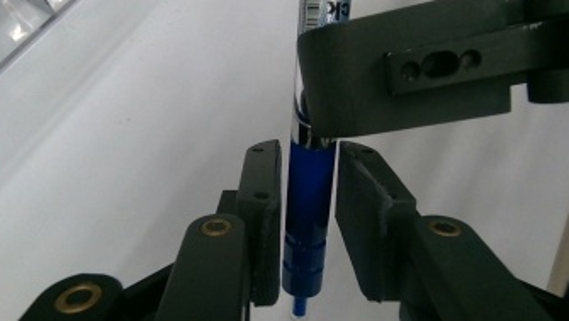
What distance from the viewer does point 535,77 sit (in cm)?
6.5

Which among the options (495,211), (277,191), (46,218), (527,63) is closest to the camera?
(527,63)

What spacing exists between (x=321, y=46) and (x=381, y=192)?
1.32 inches

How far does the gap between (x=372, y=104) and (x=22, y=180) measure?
0.546 ft

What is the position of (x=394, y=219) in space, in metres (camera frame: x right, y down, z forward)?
(0.023, 0.012, 0.076)

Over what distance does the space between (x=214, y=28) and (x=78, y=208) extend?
0.386ft

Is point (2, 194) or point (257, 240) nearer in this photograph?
point (257, 240)

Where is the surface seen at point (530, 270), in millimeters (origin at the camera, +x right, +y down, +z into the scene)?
(126, 57, 187)

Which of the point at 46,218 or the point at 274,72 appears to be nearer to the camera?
the point at 46,218

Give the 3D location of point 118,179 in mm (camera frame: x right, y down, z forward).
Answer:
(-78, 9, 173)

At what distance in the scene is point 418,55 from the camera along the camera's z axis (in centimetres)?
6.9

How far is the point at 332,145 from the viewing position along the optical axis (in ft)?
0.30

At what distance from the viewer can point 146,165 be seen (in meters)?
0.18

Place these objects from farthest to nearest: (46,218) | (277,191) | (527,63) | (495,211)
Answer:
(495,211) → (46,218) → (277,191) → (527,63)

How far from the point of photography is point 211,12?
21.1 centimetres

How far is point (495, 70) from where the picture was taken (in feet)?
0.21

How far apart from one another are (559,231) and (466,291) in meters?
0.19

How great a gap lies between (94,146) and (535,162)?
9.31 inches

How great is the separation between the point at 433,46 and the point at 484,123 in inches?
6.65

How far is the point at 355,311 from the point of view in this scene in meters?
0.17

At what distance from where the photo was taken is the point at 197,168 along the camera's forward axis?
180mm

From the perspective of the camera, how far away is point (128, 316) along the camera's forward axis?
60mm

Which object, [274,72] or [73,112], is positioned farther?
[274,72]
